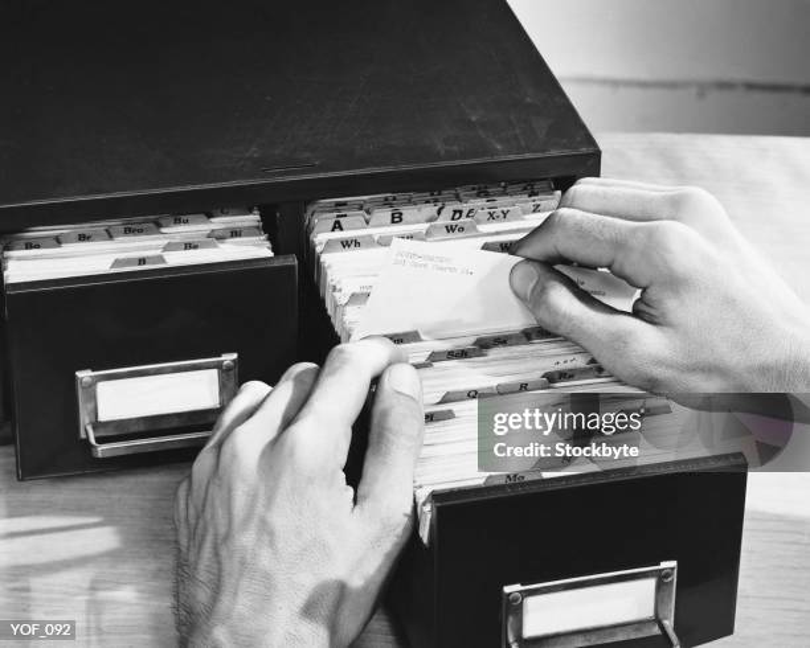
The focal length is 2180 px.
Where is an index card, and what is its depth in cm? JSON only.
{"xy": [461, 291], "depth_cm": 96.7}
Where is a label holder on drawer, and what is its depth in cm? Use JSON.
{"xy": [158, 411], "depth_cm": 100.0}
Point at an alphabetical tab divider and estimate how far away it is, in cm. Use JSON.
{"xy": [469, 394], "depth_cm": 92.3}
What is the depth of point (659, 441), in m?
0.92
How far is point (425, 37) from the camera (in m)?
1.13
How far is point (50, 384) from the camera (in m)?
0.99
